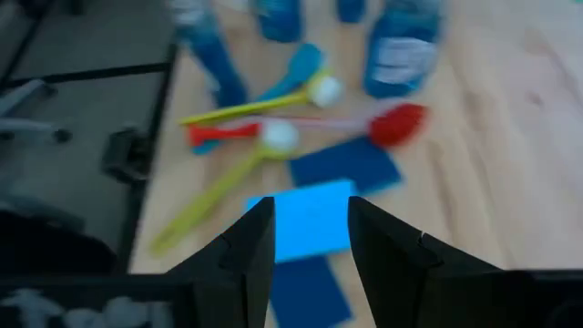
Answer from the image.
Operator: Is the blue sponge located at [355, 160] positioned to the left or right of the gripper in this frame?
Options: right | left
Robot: right
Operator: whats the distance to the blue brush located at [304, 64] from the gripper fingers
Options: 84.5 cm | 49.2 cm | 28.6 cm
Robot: 28.6 cm
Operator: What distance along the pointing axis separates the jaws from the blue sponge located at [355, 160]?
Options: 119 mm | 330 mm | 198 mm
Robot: 198 mm
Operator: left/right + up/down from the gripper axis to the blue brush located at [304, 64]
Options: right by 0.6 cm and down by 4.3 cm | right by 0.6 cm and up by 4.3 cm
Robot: right by 0.6 cm and up by 4.3 cm
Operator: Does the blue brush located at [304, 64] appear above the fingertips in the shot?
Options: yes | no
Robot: yes
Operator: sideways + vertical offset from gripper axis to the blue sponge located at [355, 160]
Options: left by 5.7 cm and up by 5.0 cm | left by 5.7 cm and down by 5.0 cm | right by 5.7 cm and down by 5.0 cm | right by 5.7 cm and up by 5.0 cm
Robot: right by 5.7 cm and down by 5.0 cm
